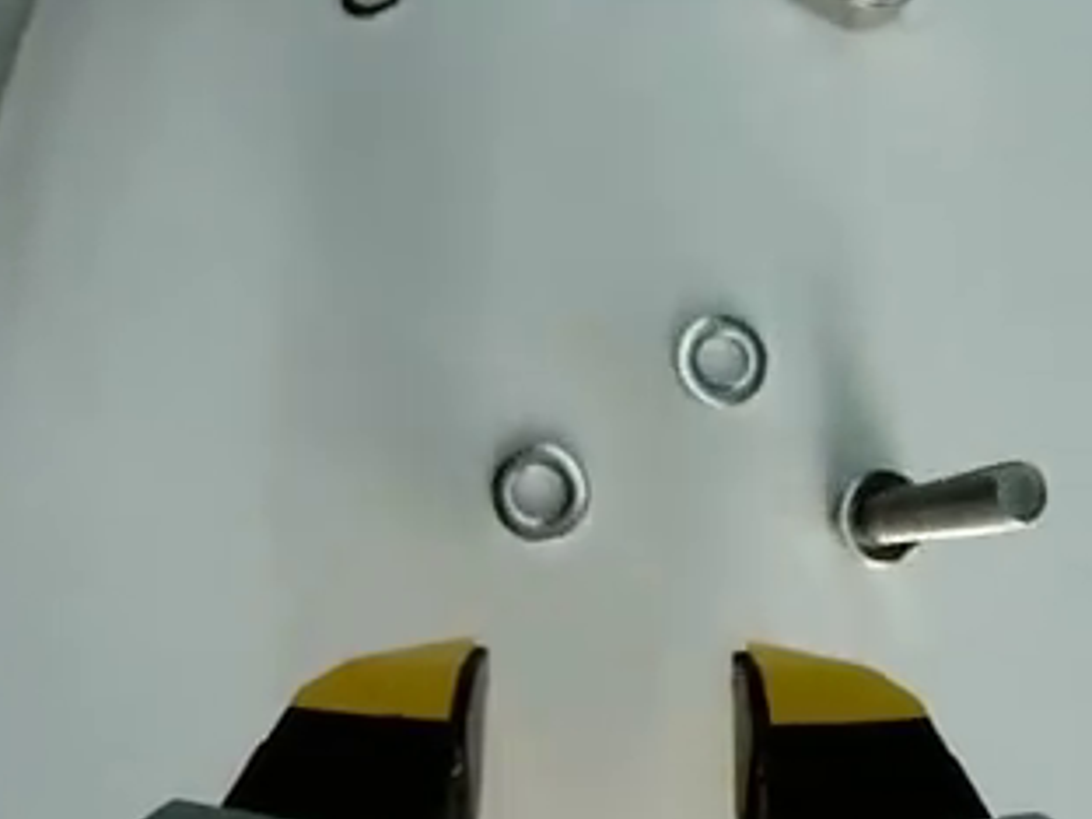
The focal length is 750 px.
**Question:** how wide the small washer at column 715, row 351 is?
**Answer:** Approx. 1.9 cm.

